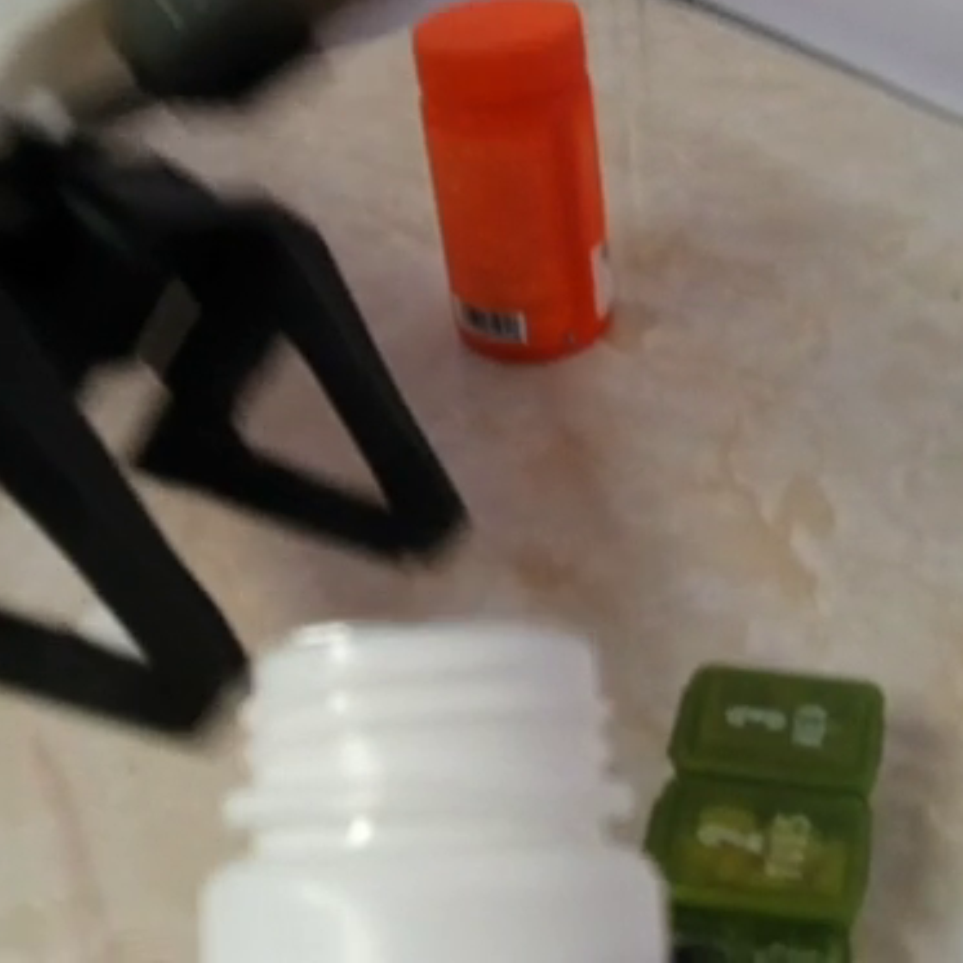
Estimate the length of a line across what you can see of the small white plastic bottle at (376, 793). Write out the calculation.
Physical size ≈ 2.6 cm
Endpoints: (238, 793), (626, 793)
Size in the image = 626 - 238 = 388 px
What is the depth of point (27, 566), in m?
0.376
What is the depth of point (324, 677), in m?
0.084
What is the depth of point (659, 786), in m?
0.275
